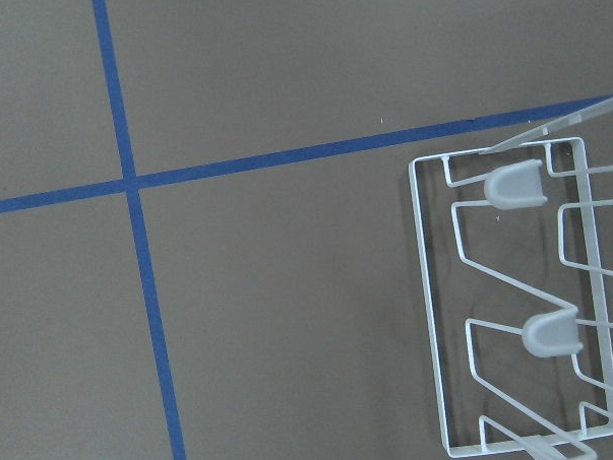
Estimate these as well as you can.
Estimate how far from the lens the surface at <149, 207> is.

Somewhere near 36.9 centimetres.

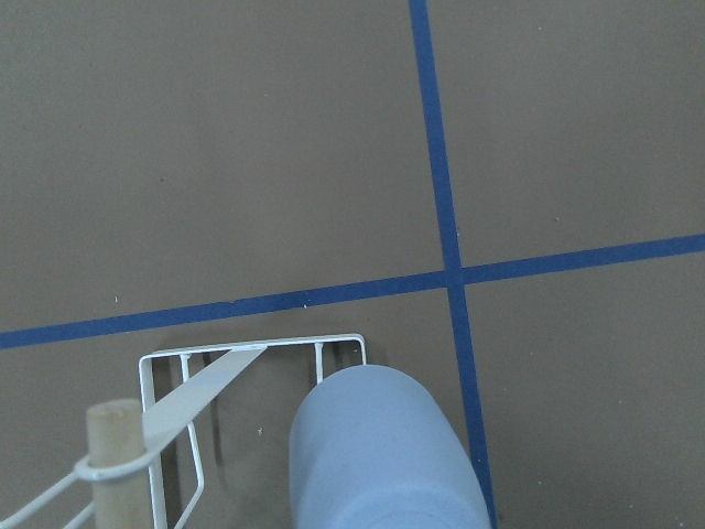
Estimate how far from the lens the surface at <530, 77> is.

Somewhere near 29.6 centimetres.

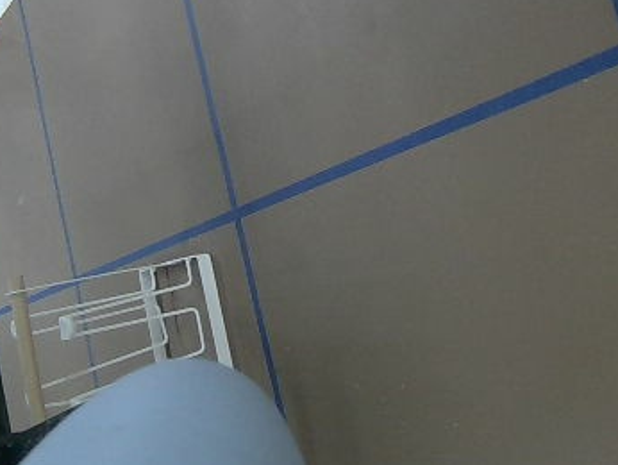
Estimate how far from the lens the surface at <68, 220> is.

Somewhere near 105.8 centimetres.

